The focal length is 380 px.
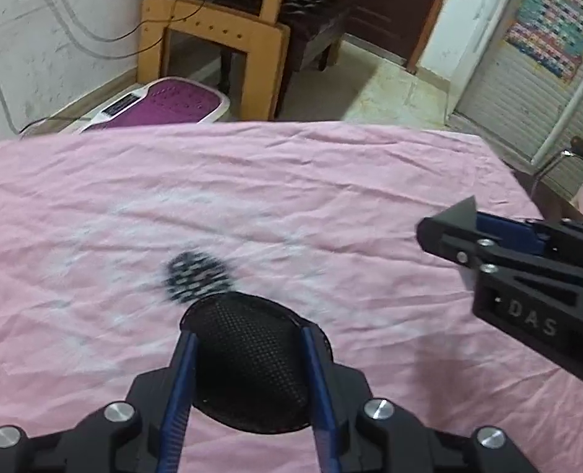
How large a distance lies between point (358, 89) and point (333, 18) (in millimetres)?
635

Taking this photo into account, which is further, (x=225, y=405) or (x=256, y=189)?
(x=256, y=189)

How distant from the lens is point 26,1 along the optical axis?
31.66 inches

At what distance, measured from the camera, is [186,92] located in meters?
1.407

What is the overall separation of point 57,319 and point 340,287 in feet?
0.516

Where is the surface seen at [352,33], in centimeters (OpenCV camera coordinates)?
(49.4, -152.4, 256.1)

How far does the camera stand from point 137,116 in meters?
1.240

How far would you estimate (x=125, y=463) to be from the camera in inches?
2.41

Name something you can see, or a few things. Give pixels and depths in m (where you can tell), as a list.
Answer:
- pink tablecloth (30, 269): 0.173 m
- round black mesh cap (252, 368)

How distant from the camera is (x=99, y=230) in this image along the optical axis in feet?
0.661

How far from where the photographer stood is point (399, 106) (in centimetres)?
208.8

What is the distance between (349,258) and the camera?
0.237 m

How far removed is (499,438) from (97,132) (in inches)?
11.53

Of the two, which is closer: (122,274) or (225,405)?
(225,405)

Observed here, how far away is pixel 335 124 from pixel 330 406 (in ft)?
0.934

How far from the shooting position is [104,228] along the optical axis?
8.01 inches

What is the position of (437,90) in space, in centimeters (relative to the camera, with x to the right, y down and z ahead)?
(106.4, -103.8, 244.9)

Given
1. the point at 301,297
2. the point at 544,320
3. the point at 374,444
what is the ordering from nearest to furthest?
1. the point at 374,444
2. the point at 544,320
3. the point at 301,297
